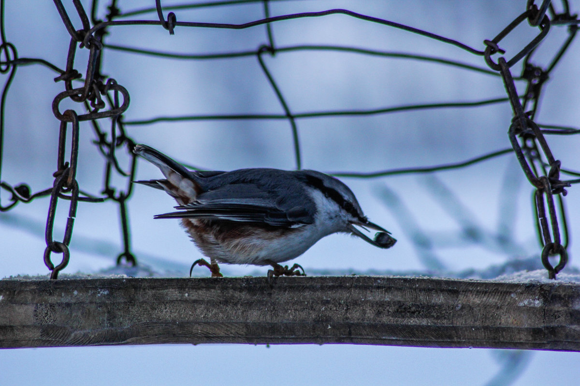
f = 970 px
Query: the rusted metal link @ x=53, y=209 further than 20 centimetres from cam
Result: Yes.
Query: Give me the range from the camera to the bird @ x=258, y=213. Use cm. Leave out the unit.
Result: 48.8
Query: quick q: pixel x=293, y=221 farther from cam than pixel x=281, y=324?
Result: Yes.
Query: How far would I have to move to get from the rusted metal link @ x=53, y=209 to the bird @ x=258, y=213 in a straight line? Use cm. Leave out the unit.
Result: 10.7
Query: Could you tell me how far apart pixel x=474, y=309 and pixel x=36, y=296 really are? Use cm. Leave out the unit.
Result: 19.2
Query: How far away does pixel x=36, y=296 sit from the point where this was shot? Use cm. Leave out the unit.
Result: 42.6
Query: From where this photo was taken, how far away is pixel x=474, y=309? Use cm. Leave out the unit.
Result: 41.9
